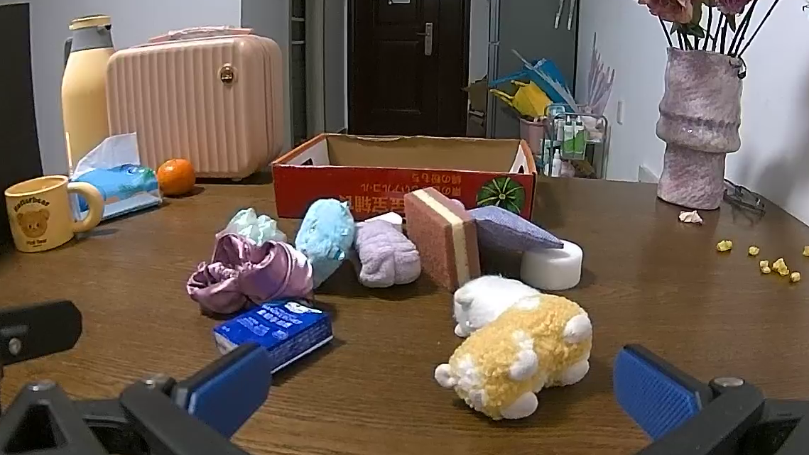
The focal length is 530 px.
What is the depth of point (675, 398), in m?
0.10
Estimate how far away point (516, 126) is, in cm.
325.3
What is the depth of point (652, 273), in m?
0.53
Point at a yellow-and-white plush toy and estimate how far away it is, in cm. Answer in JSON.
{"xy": [539, 343], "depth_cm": 32.2}
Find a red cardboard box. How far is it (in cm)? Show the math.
Location: (369, 174)
Edges: (272, 175), (534, 180)
Apparent span = √((534 − 272)² + (180 − 175)²) = 262 px
Real span ≈ 32.6 cm
Distance = focal length × real span / apparent span = 530 × 32.6 / 262 = 65.9 cm
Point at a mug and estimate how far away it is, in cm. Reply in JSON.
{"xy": [42, 221], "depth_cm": 52.0}
